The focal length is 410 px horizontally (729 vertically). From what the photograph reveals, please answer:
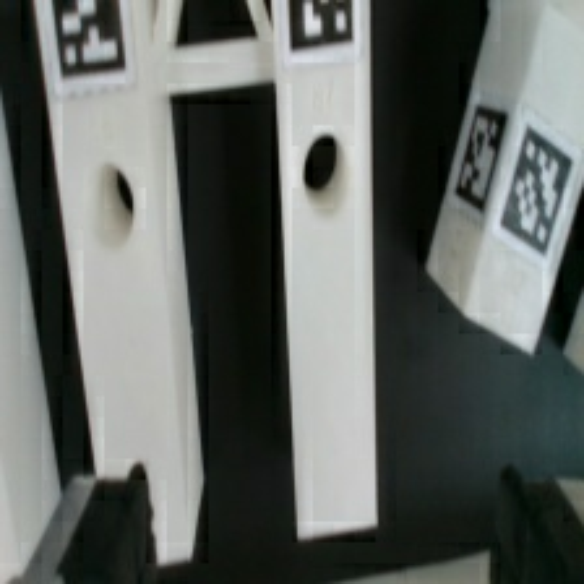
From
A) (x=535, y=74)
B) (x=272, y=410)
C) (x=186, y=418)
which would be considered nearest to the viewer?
(x=535, y=74)

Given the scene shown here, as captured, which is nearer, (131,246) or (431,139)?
(131,246)

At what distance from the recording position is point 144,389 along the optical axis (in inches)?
5.59

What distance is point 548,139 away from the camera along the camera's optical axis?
13.7 cm

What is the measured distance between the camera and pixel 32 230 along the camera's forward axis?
16.0 cm

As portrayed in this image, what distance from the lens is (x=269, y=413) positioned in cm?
17.8

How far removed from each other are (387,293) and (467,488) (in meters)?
0.067

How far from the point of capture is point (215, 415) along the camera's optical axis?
177 millimetres

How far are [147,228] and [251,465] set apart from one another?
7.8 cm

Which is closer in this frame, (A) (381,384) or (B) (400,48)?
(B) (400,48)

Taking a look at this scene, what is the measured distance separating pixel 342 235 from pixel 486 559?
121 mm

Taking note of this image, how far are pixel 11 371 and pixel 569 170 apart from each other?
204 mm

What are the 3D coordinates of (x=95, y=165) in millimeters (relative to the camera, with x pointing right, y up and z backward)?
(-63, 22, -130)

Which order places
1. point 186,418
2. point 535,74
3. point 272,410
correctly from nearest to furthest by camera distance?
point 535,74
point 186,418
point 272,410

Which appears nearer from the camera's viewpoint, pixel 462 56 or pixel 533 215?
pixel 533 215

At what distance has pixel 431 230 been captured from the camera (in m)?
0.171

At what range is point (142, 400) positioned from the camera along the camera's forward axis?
14.2 centimetres

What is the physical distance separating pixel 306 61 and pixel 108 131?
0.206 feet

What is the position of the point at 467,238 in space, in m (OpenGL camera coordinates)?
(0.061, 0.010, -0.147)

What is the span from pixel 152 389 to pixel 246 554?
0.236 ft

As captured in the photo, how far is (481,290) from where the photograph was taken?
0.143 metres

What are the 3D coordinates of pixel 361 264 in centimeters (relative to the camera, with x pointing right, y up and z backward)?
(2.2, 0.4, -14.0)

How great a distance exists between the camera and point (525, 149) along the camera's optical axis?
5.36 inches
